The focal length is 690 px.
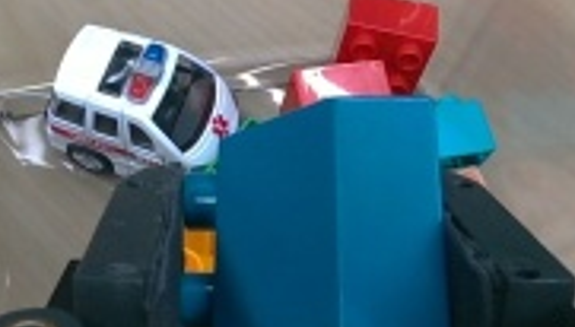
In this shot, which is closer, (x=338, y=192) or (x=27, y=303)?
(x=338, y=192)

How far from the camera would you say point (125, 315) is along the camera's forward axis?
0.070 m

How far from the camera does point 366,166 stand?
3.38 inches

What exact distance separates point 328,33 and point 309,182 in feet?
0.670

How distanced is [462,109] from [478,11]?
82 millimetres

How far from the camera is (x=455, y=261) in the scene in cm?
8.2

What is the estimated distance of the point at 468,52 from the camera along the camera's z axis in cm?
28.7

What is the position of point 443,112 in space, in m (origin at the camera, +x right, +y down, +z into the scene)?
(0.050, -0.017, 0.231)

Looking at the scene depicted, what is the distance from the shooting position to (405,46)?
0.241 m

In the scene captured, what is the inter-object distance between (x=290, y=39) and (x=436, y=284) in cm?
20.7

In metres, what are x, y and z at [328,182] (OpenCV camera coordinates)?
(0.005, 0.002, 0.085)

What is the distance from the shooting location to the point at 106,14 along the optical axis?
276mm

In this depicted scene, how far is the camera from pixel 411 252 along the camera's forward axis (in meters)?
0.084

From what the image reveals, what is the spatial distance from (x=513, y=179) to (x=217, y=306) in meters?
0.196

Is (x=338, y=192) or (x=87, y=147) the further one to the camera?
(x=87, y=147)

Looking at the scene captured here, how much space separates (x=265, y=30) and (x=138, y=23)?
51 mm

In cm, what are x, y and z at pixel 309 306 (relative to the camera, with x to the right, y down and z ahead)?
(0.3, 1.7, 8.3)

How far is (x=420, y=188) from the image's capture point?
0.285 ft

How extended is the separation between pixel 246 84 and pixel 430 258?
0.190m

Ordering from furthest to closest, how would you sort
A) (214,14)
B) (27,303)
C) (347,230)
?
(214,14) → (27,303) → (347,230)

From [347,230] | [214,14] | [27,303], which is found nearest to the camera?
[347,230]

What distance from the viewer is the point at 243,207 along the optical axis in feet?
0.308
